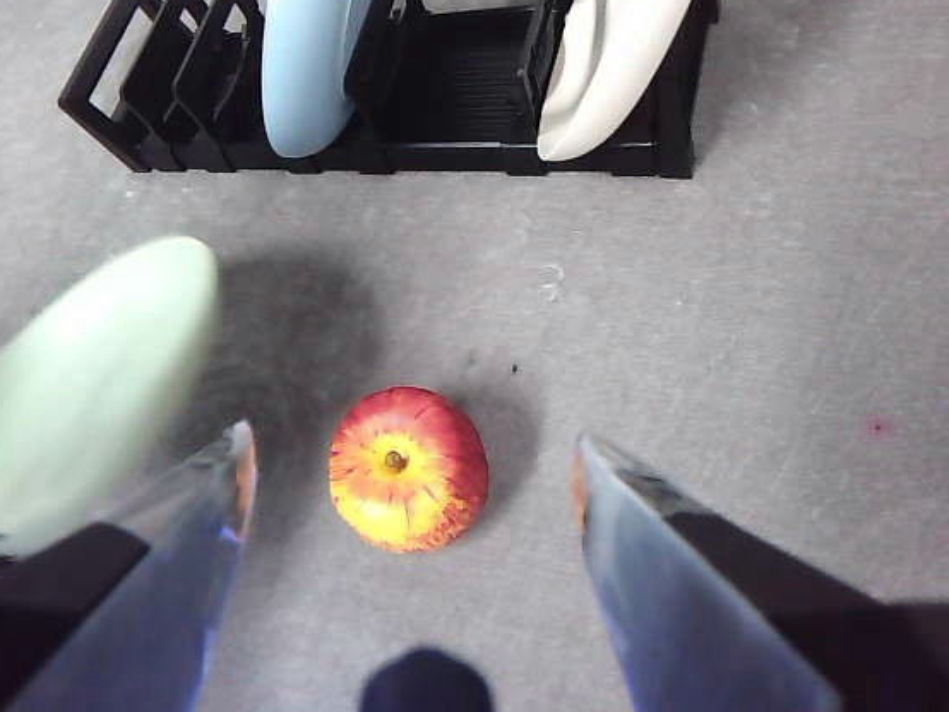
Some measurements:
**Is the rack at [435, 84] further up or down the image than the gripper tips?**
up

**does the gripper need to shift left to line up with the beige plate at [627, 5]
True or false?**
false

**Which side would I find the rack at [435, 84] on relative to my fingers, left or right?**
right

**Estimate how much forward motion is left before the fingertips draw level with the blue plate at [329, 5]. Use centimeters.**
about 26.3 cm

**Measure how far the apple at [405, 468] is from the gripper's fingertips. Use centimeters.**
about 19.9 cm

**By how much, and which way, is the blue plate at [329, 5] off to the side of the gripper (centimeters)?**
left: 3.8 cm

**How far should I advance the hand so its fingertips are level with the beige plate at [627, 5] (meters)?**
about 0.187 m

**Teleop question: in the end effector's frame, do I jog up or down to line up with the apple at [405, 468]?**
down

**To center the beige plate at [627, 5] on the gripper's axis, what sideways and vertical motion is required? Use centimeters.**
right: 7.8 cm, then up: 7.1 cm

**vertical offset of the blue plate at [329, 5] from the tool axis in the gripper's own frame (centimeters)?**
up: 7.1 cm

